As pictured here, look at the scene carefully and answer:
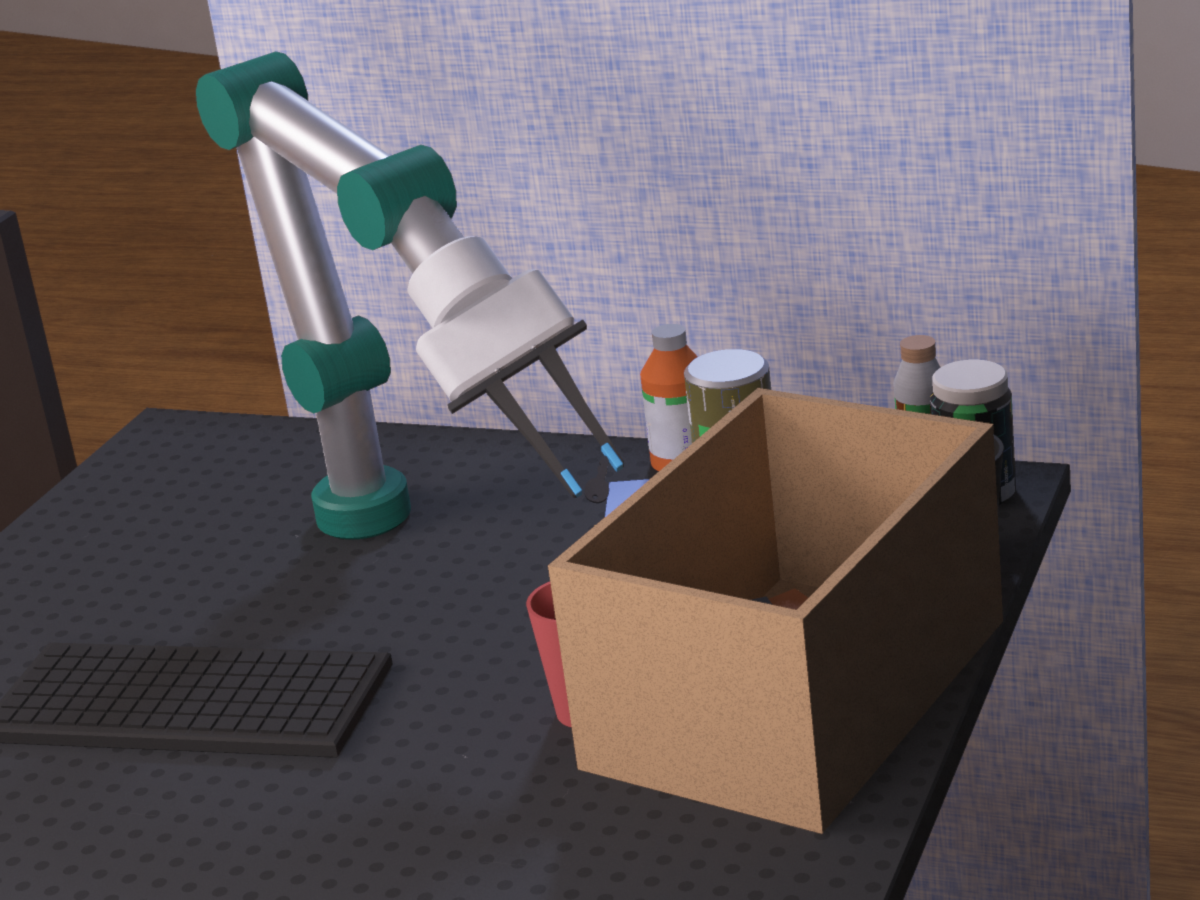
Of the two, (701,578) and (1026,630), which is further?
(1026,630)

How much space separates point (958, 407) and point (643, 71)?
0.569 meters

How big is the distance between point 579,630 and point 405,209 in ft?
1.272

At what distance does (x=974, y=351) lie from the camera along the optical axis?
234.5 cm

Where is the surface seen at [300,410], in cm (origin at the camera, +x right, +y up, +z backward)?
(-33.9, 4.5, -268.0)

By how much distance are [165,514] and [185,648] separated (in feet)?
0.940

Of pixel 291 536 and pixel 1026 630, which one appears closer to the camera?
pixel 291 536

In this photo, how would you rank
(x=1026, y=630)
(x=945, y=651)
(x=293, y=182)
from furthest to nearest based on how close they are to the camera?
(x=1026, y=630)
(x=293, y=182)
(x=945, y=651)

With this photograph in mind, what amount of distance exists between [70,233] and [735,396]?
3.347 m

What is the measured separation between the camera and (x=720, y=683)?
1602 mm

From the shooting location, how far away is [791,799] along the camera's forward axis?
1.614 metres

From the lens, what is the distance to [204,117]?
1.990m

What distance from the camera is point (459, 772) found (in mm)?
1732

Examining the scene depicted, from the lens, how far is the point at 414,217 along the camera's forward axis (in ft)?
6.027

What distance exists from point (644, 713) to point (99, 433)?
104.48 inches

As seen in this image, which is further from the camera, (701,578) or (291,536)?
(291,536)

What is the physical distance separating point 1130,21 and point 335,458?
0.818 m

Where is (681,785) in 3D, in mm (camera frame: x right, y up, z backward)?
(57, -236, -1666)

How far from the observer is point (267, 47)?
2.477 m

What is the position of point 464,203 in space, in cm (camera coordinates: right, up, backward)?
(-14.2, 25.8, -247.8)

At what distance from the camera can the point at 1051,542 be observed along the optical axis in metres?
2.412

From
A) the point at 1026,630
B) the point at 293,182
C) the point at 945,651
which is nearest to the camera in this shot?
the point at 945,651

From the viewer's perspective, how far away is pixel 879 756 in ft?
5.487
